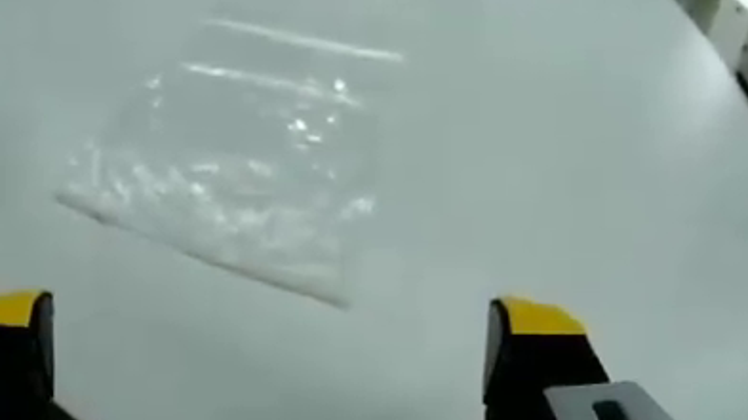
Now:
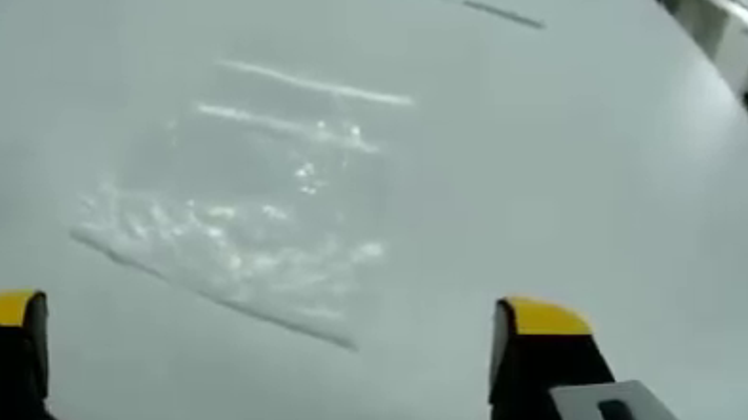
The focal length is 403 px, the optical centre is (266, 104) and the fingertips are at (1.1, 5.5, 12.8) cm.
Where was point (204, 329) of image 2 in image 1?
[189, 289]
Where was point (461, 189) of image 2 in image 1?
[452, 145]
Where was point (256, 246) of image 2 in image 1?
[241, 202]
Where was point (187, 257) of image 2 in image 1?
[171, 215]
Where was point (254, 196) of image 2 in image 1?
[239, 152]
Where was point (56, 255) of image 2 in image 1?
[42, 223]
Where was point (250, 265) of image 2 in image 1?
[235, 221]
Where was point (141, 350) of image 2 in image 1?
[127, 314]
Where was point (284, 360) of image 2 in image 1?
[272, 320]
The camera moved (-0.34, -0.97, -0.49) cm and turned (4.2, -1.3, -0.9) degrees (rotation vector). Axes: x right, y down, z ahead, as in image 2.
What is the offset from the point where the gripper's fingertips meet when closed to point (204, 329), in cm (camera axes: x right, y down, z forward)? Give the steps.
In image 1: (189, 289)
Lens distortion: significant, but it mostly cancels in the depth
Corrected for the turn = (189, 289) rotated by (-4.2, 1.3, 0.9) degrees = (193, 324)
Disparity in x = 193 - 204 = -11 px
Pixels from centre = 193 - 266 = -73 px
Depth = (focal length · move right - pixels from centre · move ahead) / disparity = (403 · (-0.34) - (-73) · (-0.49)) / (-11) = (-137.02 - 35.77) / (-11) = -172.79 / (-11) = 15.7 cm
Right of the camera ≈ -2.7 cm
Down from the camera ≈ 10.0 cm
From the fingertips = (right, down, depth) - fingertips = (-2.7, 10.0, 15.7) - (1.1, 5.5, 12.8) = (-3.8, 4.5, 2.9) cm
Would closing now pinch that exact spot? no
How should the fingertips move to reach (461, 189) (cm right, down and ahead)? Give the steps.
In image 1: (452, 145)
Lens distortion: too large to triangulate
Depth by eye ≈ 23.2 cm
Right of the camera ≈ 12.4 cm
Down from the camera ≈ 5.4 cm
From the fingertips = (right, down, depth) - fingertips = (12.4, 5.4, 23.2) - (1.1, 5.5, 12.8) = (11.3, -0.1, 10.4) cm
Would closing now pinch that exact spot? no
